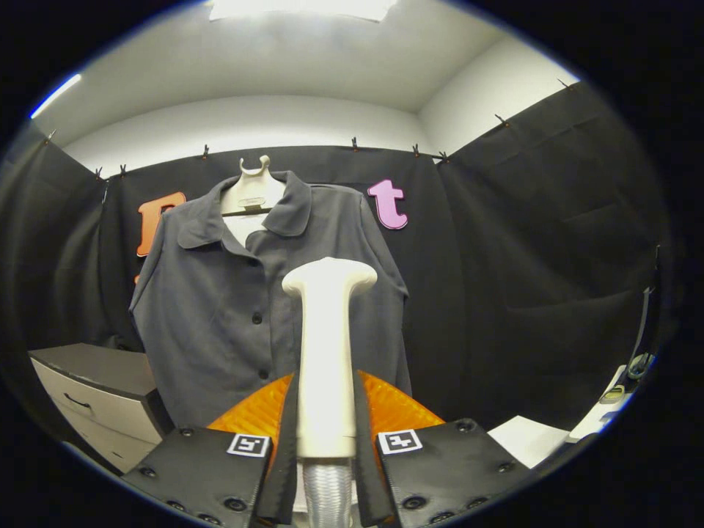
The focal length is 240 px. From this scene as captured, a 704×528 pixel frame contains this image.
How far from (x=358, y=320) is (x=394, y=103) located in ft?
9.493

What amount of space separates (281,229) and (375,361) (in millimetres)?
281

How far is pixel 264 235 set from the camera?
367 mm

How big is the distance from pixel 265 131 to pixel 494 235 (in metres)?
1.760

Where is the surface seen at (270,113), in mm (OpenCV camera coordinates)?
(-635, -1491, 1575)

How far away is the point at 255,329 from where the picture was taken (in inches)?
12.56

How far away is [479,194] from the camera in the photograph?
1.188 meters

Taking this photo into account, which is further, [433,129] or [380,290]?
[433,129]

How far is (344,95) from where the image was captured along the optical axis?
1.979m

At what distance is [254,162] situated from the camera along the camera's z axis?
1.112 m

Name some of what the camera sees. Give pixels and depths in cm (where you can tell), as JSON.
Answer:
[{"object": "pale hanger", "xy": [252, 191]}, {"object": "garment steamer", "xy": [327, 352], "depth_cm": 12.0}]

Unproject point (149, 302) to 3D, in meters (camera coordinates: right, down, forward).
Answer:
(-0.318, 0.067, 0.278)

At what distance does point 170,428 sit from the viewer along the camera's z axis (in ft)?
0.793

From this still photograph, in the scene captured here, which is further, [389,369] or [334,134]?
[334,134]

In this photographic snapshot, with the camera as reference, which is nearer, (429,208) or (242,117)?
(429,208)

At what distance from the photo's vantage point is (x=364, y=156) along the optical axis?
4.331 ft

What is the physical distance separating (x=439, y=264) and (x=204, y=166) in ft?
4.647

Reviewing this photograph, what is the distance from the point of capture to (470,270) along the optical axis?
1.244 meters
